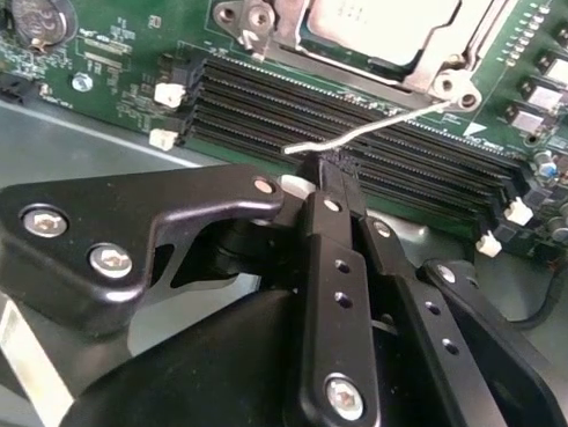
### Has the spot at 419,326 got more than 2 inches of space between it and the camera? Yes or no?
Yes

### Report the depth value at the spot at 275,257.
Around 117 millimeters.

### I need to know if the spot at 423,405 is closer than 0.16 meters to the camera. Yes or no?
Yes

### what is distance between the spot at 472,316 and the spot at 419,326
They're about 26 millimeters apart.

